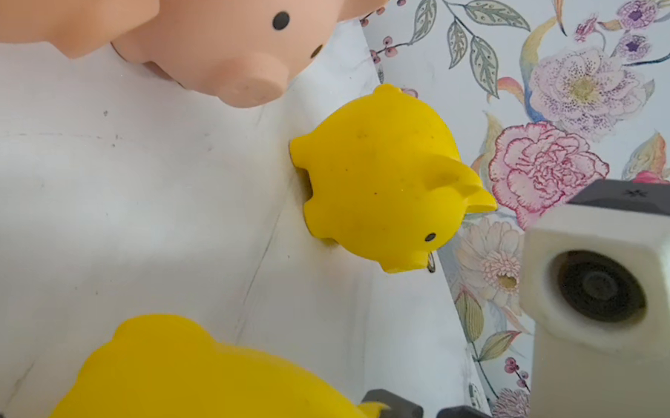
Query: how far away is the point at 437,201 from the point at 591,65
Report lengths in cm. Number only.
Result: 53.0
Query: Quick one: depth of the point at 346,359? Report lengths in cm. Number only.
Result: 36.1
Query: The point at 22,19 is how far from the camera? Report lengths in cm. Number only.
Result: 10.7
